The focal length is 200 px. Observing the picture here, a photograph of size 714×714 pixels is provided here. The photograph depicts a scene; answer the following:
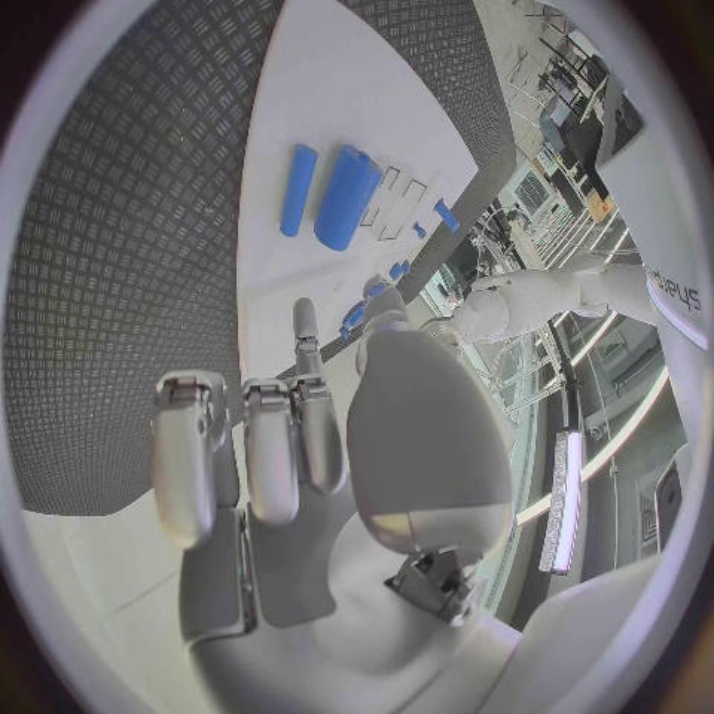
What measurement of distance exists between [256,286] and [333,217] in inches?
3.39

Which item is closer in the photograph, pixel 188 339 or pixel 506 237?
pixel 188 339

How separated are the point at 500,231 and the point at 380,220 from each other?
736mm

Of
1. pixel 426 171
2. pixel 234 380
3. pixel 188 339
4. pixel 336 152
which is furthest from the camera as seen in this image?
pixel 234 380

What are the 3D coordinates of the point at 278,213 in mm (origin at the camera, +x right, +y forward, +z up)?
(-51, 126, 83)

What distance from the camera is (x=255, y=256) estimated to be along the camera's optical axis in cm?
14.1

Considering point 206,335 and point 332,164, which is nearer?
point 332,164

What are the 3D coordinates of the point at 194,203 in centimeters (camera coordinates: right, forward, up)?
(-8.8, 8.0, 7.0)

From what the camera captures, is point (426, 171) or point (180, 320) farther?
point (426, 171)

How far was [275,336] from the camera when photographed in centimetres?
26.3

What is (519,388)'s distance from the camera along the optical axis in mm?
2001

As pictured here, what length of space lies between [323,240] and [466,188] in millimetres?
341

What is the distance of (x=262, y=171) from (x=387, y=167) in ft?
0.347

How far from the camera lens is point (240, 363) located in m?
0.248

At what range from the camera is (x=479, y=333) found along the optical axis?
353 millimetres

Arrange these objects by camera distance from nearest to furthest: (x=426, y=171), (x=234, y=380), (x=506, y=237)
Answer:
(x=426, y=171), (x=234, y=380), (x=506, y=237)

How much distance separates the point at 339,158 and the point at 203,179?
0.283ft

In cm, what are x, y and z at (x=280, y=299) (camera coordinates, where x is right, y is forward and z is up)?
(-7.6, 20.8, 4.9)

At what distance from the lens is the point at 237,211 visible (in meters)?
0.106

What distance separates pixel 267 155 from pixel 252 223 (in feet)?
0.133

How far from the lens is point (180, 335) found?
0.450 feet

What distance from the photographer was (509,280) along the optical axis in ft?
1.089

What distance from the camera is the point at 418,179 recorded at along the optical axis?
0.627ft
